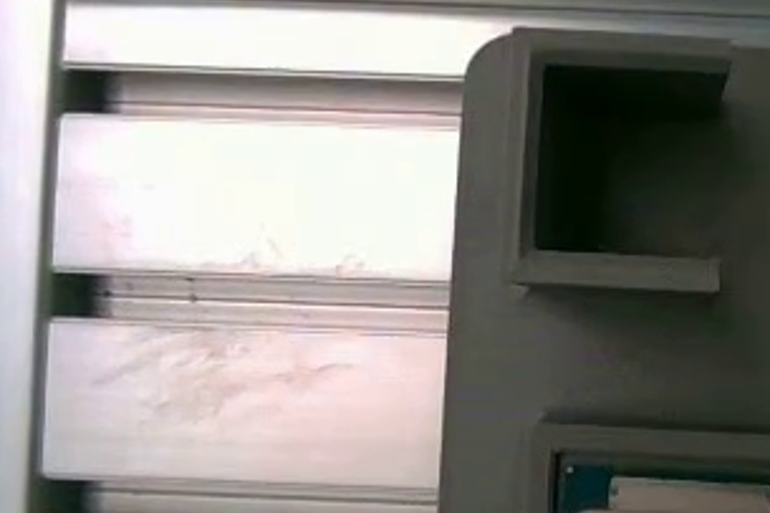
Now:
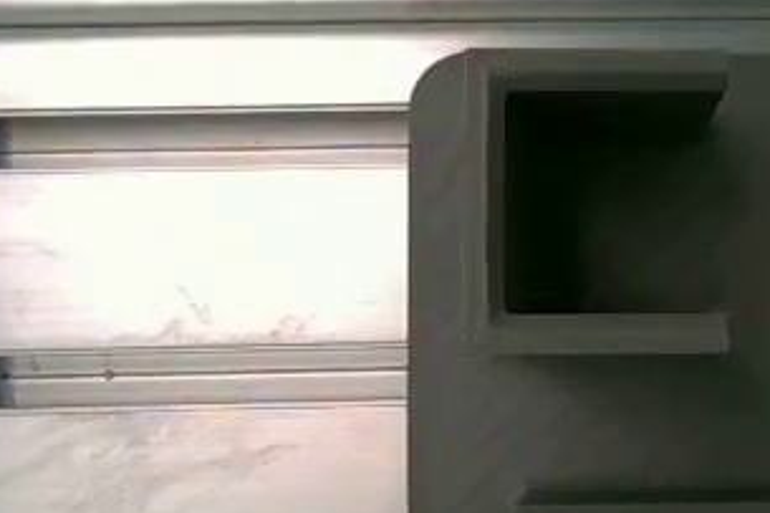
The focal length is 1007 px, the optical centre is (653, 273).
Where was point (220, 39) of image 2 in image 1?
[306, 12]
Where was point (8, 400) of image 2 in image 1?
[108, 313]
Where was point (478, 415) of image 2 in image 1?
[508, 347]
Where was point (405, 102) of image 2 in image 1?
[461, 74]
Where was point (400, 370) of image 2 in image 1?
[442, 308]
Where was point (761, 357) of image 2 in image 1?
[756, 312]
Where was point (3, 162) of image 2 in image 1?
[118, 110]
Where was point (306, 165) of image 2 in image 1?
[373, 125]
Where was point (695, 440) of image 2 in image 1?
[695, 381]
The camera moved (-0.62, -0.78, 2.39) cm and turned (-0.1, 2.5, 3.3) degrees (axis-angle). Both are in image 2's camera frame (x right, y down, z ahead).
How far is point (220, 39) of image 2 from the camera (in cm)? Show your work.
Match in image 1: (306, 12)
Lens distortion: small
Corrected for the turn = (306, 12) rotated by (0.1, -2.5, -3.3) degrees = (241, 28)
Parallax in x = 241 - 220 = 21 px
Pixels from centre = 241 - 653 = -412 px
Depth = (focal length · move right - pixels from centre · move ahead) / parallax = (1007 · (-0.62) - (-412) · 2.39) / 21 = (-624.34 - (-984.68)) / 21 = 360.34 / 21 = 17.2 cm
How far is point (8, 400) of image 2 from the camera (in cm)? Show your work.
Match in image 1: (108, 313)
Lens distortion: too large to triangulate
Depth ≈ 16.8 cm
